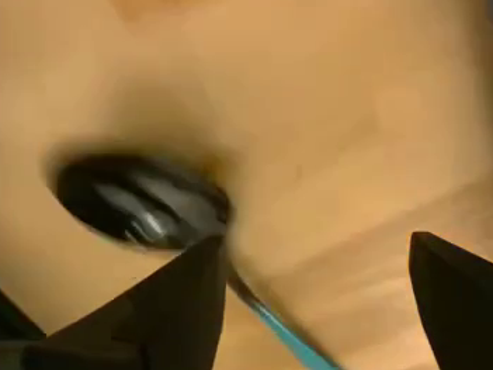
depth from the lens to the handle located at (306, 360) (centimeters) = 21.4
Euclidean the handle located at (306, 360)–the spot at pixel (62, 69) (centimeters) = 16.2
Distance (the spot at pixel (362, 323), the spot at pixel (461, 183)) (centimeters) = 7.8
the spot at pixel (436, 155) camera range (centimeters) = 15.6
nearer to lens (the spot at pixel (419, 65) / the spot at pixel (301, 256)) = spot at pixel (419, 65)
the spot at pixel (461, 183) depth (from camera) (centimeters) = 16.2
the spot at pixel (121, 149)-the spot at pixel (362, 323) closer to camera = spot at pixel (121, 149)
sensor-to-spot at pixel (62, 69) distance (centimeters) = 14.4
